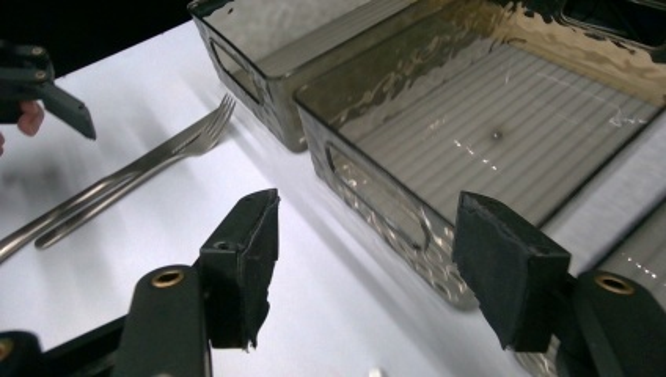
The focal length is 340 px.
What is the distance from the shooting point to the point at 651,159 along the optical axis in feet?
0.772

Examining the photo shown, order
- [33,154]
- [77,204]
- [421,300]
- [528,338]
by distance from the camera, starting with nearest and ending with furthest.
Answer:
[528,338], [421,300], [77,204], [33,154]

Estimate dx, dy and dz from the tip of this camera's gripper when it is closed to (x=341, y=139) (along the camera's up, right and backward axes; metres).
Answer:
(0.033, -0.004, -0.073)

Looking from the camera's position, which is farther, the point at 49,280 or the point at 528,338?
the point at 49,280

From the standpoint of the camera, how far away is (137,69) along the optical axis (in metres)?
0.397

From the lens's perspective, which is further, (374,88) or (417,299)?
(374,88)

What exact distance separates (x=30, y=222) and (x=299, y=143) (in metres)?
0.226

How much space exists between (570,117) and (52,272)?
0.416m

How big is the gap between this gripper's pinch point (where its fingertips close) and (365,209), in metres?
0.109

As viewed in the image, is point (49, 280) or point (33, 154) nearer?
point (49, 280)

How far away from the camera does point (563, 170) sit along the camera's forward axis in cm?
24.2

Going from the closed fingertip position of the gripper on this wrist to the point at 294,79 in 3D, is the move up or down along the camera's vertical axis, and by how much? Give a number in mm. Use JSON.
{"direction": "up", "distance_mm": 79}

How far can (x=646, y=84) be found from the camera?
0.881 feet

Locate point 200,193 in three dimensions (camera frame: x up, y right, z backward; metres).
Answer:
(-0.005, -0.107, -0.275)

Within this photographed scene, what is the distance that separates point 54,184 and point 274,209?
12.30 inches

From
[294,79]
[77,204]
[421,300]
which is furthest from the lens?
[77,204]

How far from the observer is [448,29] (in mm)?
285

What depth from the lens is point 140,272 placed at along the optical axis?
241 mm

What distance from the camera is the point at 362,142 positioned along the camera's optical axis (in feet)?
0.927

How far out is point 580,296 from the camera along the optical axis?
0.062 meters

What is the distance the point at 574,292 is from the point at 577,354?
0.011 meters

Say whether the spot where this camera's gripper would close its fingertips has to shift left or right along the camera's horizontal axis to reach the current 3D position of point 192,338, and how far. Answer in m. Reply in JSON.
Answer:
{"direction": "left", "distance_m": 0.030}

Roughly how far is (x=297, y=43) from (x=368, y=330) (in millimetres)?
315

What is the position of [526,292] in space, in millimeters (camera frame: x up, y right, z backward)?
(-21, 39, -69)

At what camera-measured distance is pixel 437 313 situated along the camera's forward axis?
0.637 ft

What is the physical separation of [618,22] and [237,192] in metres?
0.331

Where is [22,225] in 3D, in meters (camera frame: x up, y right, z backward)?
(-0.030, -0.253, -0.277)
